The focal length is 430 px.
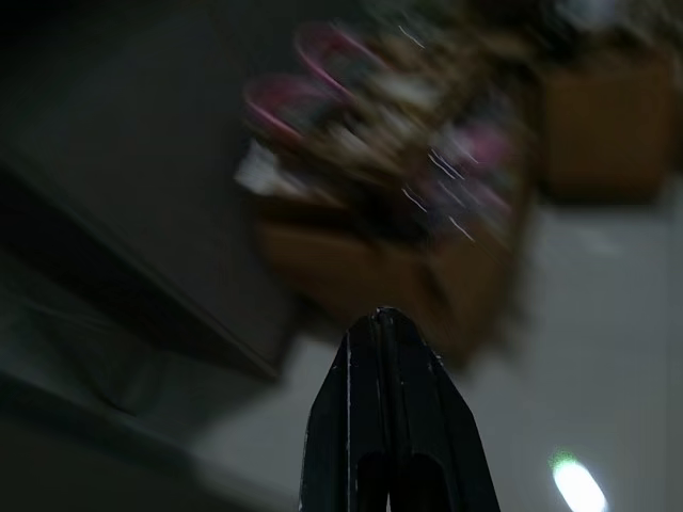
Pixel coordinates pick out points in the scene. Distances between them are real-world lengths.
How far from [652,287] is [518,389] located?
346 mm

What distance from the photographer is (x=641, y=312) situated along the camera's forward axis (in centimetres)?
84.4

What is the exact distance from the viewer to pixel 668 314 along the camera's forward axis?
825 mm

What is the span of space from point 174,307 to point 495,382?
2.162 ft

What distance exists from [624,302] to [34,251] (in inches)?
46.41

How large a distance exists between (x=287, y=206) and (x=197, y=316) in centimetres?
28.0

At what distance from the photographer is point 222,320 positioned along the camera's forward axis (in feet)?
2.919

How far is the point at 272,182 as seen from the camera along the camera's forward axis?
0.814 m

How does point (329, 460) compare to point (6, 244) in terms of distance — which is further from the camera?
point (6, 244)

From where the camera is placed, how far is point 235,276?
903mm

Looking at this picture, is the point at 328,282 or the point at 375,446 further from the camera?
the point at 328,282

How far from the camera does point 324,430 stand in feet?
0.236

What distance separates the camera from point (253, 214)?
928 mm

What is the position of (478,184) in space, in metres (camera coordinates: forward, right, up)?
(0.679, 0.215, 0.103)

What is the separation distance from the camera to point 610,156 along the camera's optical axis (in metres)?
0.913

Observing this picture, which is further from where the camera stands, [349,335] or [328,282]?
[328,282]

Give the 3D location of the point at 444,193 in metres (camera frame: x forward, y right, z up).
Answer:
(0.687, 0.163, 0.089)

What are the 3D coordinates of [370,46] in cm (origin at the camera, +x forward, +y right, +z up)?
(92.4, 6.1, 43.7)

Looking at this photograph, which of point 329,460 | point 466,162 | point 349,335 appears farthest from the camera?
point 466,162

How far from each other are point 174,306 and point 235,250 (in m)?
0.163

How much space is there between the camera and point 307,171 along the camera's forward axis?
2.593ft

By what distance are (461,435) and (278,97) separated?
78.3 cm

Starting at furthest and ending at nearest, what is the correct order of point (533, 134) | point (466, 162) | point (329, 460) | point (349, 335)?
point (533, 134)
point (466, 162)
point (349, 335)
point (329, 460)
